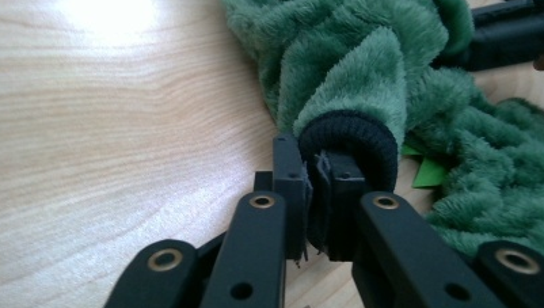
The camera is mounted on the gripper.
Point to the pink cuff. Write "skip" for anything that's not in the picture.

skip

Compute the norm of the vector from the surface at 115,255 to the surface at 15,10. Tell me briefly.

Somewhere around 10.6 centimetres.

Point to the black ribbed cuff, then give the depth in centimeters. Write "skip" for anything that's not in the picture.

350,135, 8.8 centimetres

